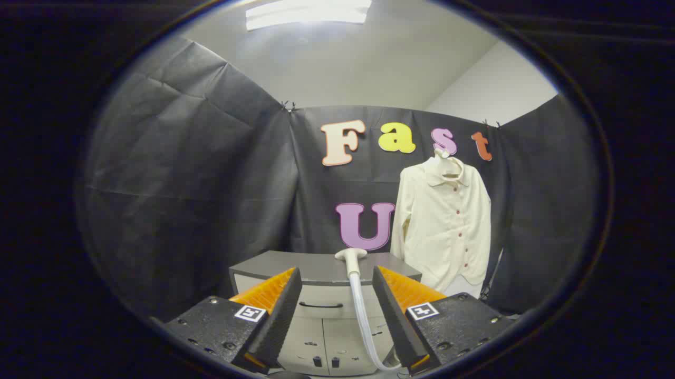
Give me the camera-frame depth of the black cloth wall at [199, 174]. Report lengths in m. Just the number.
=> 0.425
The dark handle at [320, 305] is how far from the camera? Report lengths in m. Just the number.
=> 0.356
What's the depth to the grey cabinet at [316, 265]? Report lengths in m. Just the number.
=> 0.490
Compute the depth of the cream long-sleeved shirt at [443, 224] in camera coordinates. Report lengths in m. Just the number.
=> 0.537
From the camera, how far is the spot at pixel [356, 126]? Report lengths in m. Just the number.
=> 0.998
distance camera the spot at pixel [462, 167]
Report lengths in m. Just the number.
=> 0.588
